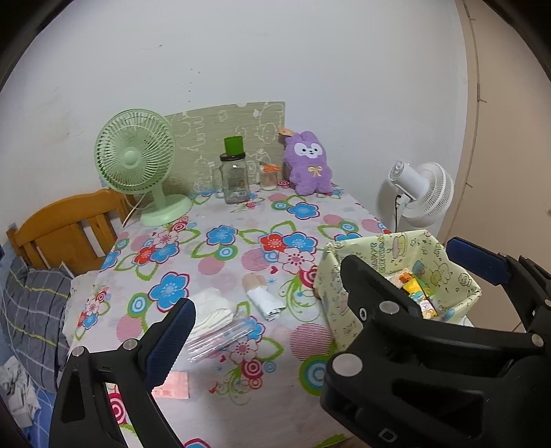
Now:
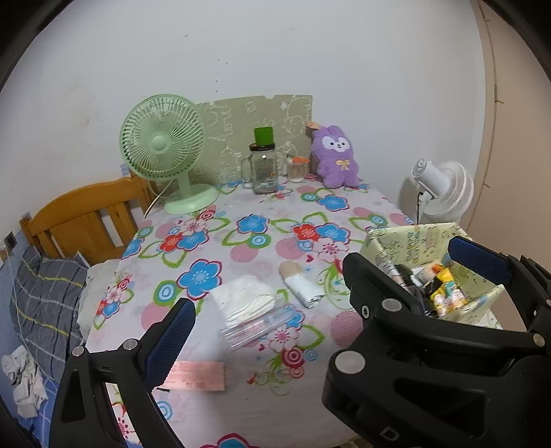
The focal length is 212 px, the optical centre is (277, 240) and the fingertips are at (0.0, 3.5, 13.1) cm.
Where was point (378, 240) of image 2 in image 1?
[335, 254]
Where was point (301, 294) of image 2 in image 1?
[261, 307]
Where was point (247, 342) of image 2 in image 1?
[209, 353]
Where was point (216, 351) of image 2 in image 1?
[180, 362]
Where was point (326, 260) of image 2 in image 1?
[290, 271]
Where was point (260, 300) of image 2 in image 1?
[218, 314]
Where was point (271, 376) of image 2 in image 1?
[231, 386]
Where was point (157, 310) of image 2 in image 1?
[130, 322]
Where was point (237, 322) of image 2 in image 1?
[198, 335]
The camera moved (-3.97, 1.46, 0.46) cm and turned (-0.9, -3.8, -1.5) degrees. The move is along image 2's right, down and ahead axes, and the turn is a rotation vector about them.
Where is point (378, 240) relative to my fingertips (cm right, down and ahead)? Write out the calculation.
Match in image 1: (335, 254)
Lens distortion: too large to triangulate
Depth ≈ 26.6 cm
Right of the camera ≈ 13.8 cm
Down from the camera ≈ 0.0 cm
Offset = (right, down, depth) - fingertips = (13.8, 0.0, 26.6) - (0.0, 3.5, 13.1) = (13.8, -3.5, 13.5) cm
If I closed now, would that point be between the fingertips? no
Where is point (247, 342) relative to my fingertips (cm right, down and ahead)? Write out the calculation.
Match in image 1: (209, 353)
Lens distortion: too large to triangulate
Depth ≈ 24.0 cm
Right of the camera ≈ -3.8 cm
Down from the camera ≈ 12.5 cm
Offset = (right, down, depth) - fingertips = (-3.8, 12.5, 24.0) - (0.0, 3.5, 13.1) = (-3.8, 9.0, 10.9) cm
If I closed now, would that point be between the fingertips? no
